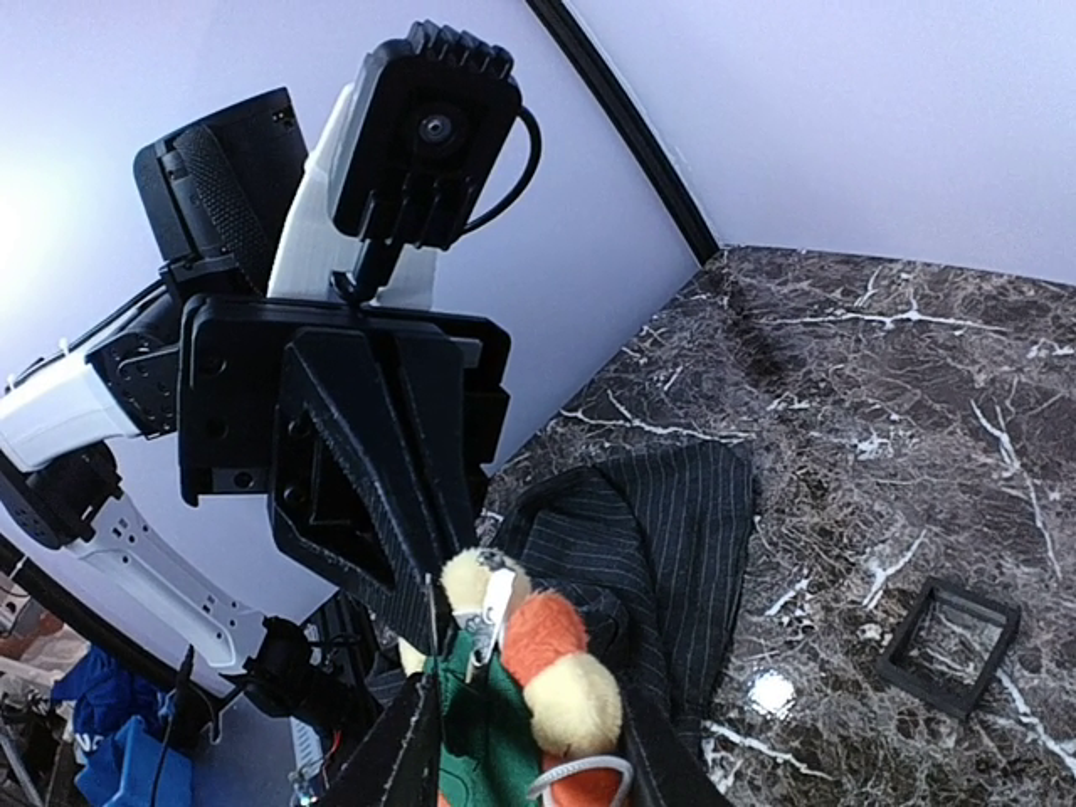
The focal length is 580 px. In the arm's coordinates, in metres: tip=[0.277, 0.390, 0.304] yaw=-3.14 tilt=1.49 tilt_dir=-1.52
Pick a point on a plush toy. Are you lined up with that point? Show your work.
Plush toy: pixel (532, 705)
Spot straight below the gripper: (525, 697)
Gap right in the image ≈ 0.007 m
Gap up in the image ≈ -0.007 m
Image right, in the arm's axes = (cos(yaw), sin(yaw)) = (cos(-3.14), sin(-3.14)) = (-1.000, -0.002)
Image up, in the arm's axes = (-sin(yaw), cos(yaw)) = (0.002, -1.000)
Move = gap right × image right + gap up × image up = 0.007 × (-1.000, -0.002) + (-0.007) × (0.002, -1.000) = (-0.007, 0.007) m
New position = tip + move = (0.277, 0.390) + (-0.007, 0.007) = (0.270, 0.397) m
Distance to move = √((-0.007)² + 0.007²) = 0.010 m
Lined up (within 0.02 m)? 0.010 < 0.02, so yes
